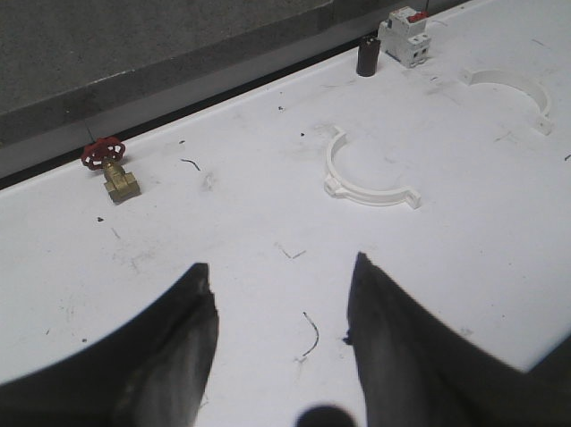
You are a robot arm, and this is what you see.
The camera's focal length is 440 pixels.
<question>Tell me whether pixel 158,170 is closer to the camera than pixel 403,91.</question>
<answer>yep</answer>
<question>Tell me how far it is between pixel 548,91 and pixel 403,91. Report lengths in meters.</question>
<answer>roughly 0.204m</answer>
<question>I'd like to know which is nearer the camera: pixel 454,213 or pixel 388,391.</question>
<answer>Pixel 388,391 sits closer.</answer>
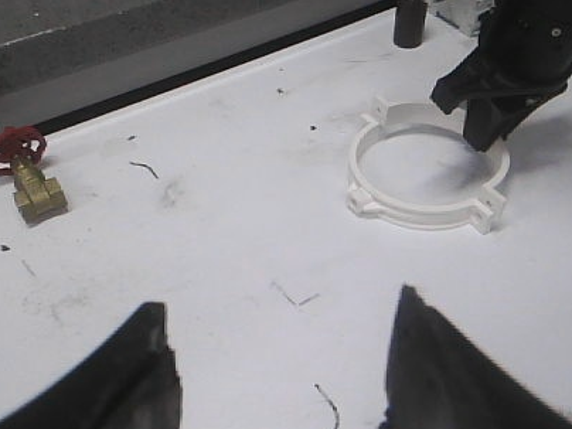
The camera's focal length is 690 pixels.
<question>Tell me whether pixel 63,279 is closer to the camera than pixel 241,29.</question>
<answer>yep</answer>
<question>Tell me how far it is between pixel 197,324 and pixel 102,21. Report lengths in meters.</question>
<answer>roughly 0.270m</answer>
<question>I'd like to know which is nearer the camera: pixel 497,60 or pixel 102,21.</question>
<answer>Pixel 497,60 sits closer.</answer>
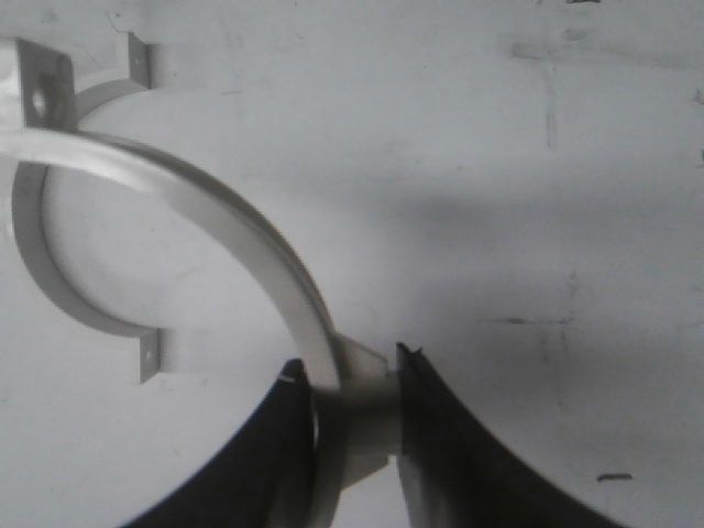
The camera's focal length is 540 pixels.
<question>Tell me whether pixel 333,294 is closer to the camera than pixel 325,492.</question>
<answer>nope</answer>
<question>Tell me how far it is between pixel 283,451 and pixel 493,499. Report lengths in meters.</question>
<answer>roughly 0.030m</answer>
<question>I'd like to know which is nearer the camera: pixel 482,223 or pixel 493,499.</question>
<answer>Pixel 493,499 sits closer.</answer>
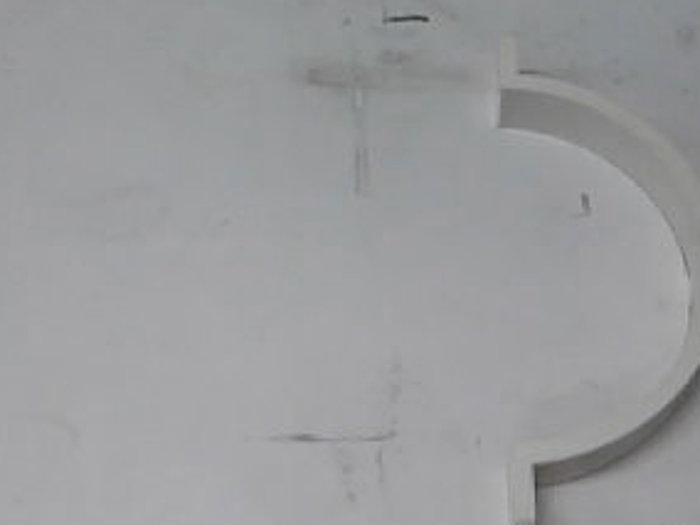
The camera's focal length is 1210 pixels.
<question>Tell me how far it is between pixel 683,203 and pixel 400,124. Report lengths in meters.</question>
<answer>roughly 0.090m</answer>
